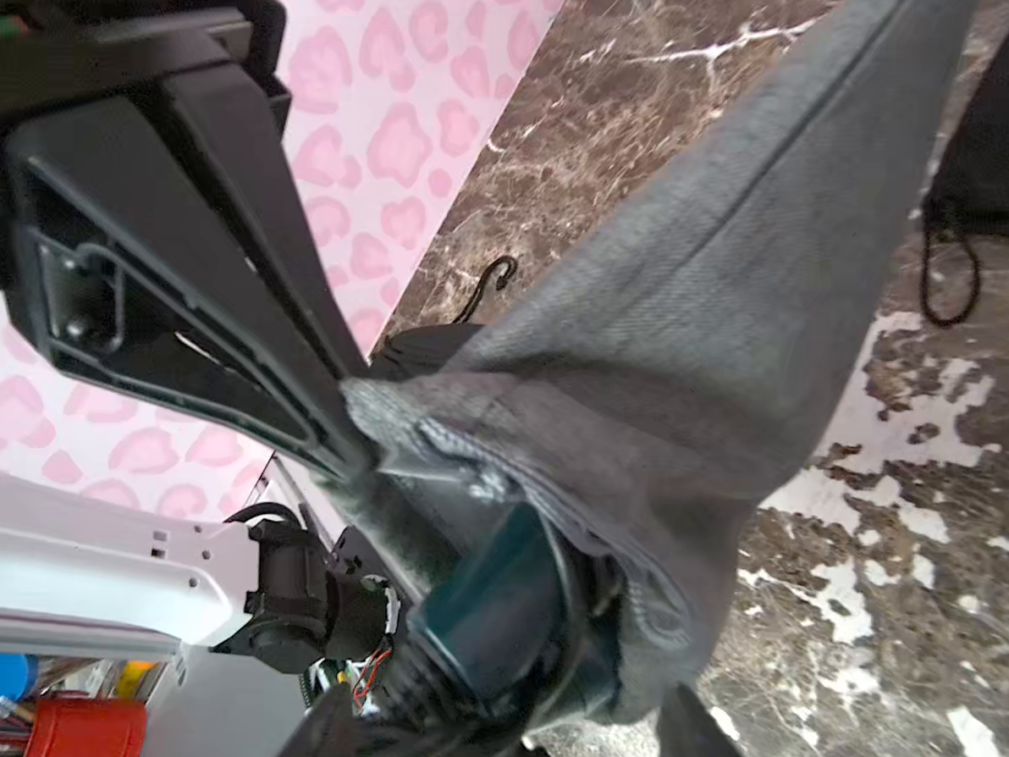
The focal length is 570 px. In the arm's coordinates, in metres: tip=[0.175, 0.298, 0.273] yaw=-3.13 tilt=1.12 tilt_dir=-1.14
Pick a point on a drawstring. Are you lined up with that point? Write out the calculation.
Drawstring: at (939, 221)
Going straight down, the gripper lands at: (859, 723)
Offset right in the picture ≈ 0.103 m
Offset up in the picture ≈ 0.236 m
Picture right, in the arm's axes = (cos(yaw), sin(yaw)) = (cos(-3.13), sin(-3.13)) = (-1.000, -0.012)
Picture up, in the arm's axes = (-sin(yaw), cos(yaw)) = (0.012, -1.000)
Move = offset right * picture right + offset up * picture up = 0.103 * (-1.000, -0.012) + 0.236 * (0.012, -1.000) = (-0.100, -0.237) m
New position = tip + move = (0.175, 0.298) + (-0.100, -0.237) = (0.075, 0.061) m
Distance to move = sqrt((-0.100)^2 + (-0.237)^2) = 0.257 m
Lined up (within 0.02 m)? 0.257 >= 0.02, so no
